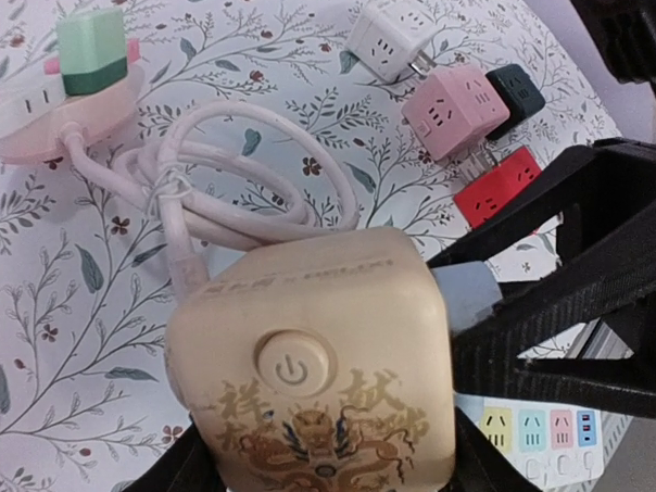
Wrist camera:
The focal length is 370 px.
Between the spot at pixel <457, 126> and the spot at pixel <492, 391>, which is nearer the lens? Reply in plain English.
Pretty sure it's the spot at pixel <492, 391>.
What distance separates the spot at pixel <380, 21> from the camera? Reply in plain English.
0.270 metres from the camera.
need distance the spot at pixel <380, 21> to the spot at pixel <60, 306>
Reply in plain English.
Close to 0.324 metres.
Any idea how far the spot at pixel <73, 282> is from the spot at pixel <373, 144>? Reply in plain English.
Around 0.249 metres.
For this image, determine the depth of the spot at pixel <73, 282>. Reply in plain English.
About 0.202 metres from the camera.
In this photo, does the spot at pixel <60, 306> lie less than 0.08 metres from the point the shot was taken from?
no
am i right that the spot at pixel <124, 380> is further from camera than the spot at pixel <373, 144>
no
